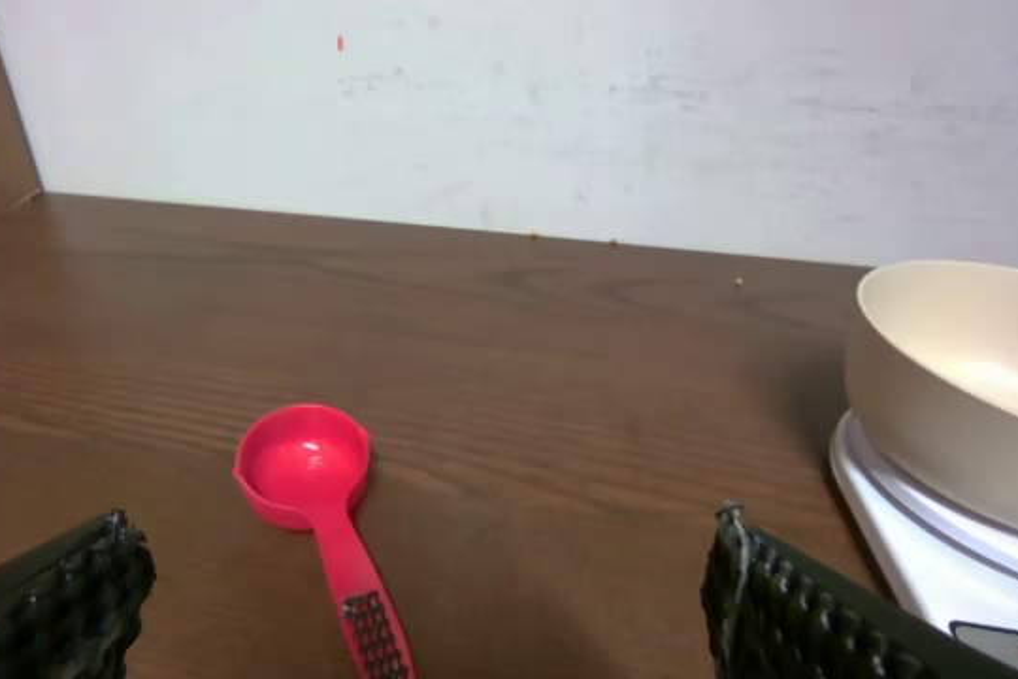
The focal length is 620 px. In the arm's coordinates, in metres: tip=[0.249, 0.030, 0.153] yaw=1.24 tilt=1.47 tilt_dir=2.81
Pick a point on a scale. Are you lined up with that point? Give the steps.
Scale: at (952, 559)
Spot straight below the gripper: below the picture
Error right in the picture ≈ 0.232 m
Error up in the picture ≈ 0.113 m
Picture right, in the arm's axes = (cos(yaw), sin(yaw)) = (cos(1.24), sin(1.24)) = (0.325, 0.946)
Picture up, in the arm's axes = (-sin(yaw), cos(yaw)) = (-0.946, 0.325)
Move = error right × picture right + error up × picture up = 0.232 × (0.325, 0.946) + 0.113 × (-0.946, 0.325) = (-0.031, 0.256) m
Goal = tip + move = (0.249, 0.030) + (-0.031, 0.256) = (0.218, 0.286) m
Length of the move = √((-0.031)² + 0.256²) = 0.258 m
Lined up (within 0.02 m)? 0.258 ≥ 0.02, so no
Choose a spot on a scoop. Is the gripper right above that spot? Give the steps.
Scoop: at (304, 449)
Spot straight below the gripper: below the picture
Error right in the picture ≈ -0.064 m
Error up in the picture ≈ 0.181 m
Picture right, in the arm's axes = (cos(yaw), sin(yaw)) = (cos(1.24), sin(1.24)) = (0.325, 0.946)
Picture up, in the arm's axes = (-sin(yaw), cos(yaw)) = (-0.946, 0.325)
Move = error right × picture right + error up × picture up = -0.064 × (0.325, 0.946) + 0.181 × (-0.946, 0.325) = (-0.192, -0.002) m
Goal = tip + move = (0.249, 0.030) + (-0.192, -0.002) = (0.057, 0.028) m
Length of the move = √((-0.192)² + (-0.002)²) = 0.192 m
Lined up (within 0.02 m)? 0.192 ≥ 0.02, so no
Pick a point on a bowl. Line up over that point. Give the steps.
Bowl: at (941, 329)
Spot straight below the gripper: below the picture
Error right in the picture ≈ 0.291 m
Error up in the picture ≈ 0.234 m
Picture right, in the arm's axes = (cos(yaw), sin(yaw)) = (cos(1.24), sin(1.24)) = (0.325, 0.946)
Picture up, in the arm's axes = (-sin(yaw), cos(yaw)) = (-0.946, 0.325)
Move = error right × picture right + error up × picture up = 0.291 × (0.325, 0.946) + 0.234 × (-0.946, 0.325) = (-0.127, 0.351) m
Goal = tip + move = (0.249, 0.030) + (-0.127, 0.351) = (0.122, 0.381) m
Length of the move = √((-0.127)² + 0.351²) = 0.373 m
Lined up to begin with (within 0.02 m)? 0.373 ≥ 0.02, so no
